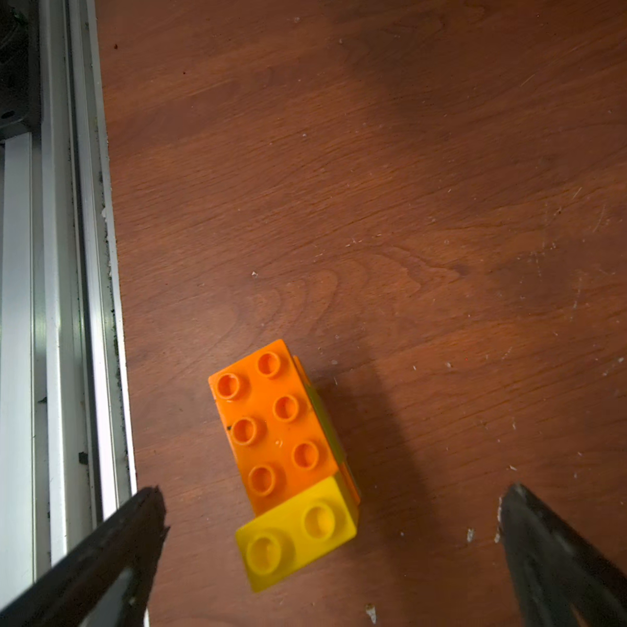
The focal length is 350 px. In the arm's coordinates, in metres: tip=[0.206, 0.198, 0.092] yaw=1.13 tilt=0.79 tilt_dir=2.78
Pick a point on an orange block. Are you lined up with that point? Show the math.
Orange block: at (286, 451)
Going straight down, the gripper lands at: (339, 499)
Error right in the image ≈ -0.019 m
Error up in the image ≈ 0.012 m
Image right, in the arm's axes = (cos(yaw), sin(yaw)) = (cos(1.13), sin(1.13)) = (0.427, 0.904)
Image up, in the arm's axes = (-sin(yaw), cos(yaw)) = (-0.904, 0.427)
Move = error right × image right + error up × image up = -0.019 × (0.427, 0.904) + 0.012 × (-0.904, 0.427) = (-0.019, -0.012) m
New position = tip + move = (0.206, 0.198) + (-0.019, -0.012) = (0.187, 0.186) m
Length of the move = √((-0.019)² + (-0.012)²) = 0.022 m
Lined up (within 0.02 m)? 0.022 ≥ 0.02, so no
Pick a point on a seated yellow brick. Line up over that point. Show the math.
Seated yellow brick: at (296, 532)
Going straight down, the gripper lands at: (339, 499)
Error right in the image ≈ -0.013 m
Error up in the image ≈ -0.010 m
Image right, in the arm's axes = (cos(yaw), sin(yaw)) = (cos(1.13), sin(1.13)) = (0.427, 0.904)
Image up, in the arm's axes = (-sin(yaw), cos(yaw)) = (-0.904, 0.427)
Move = error right × image right + error up × image up = -0.013 × (0.427, 0.904) + (-0.010) × (-0.904, 0.427) = (0.003, -0.016) m
New position = tip + move = (0.206, 0.198) + (0.003, -0.016) = (0.209, 0.182) m
Length of the move = √(0.003² + (-0.016)²) = 0.016 m
Already lined up (within 0.02 m)? 0.016 < 0.02, so yes
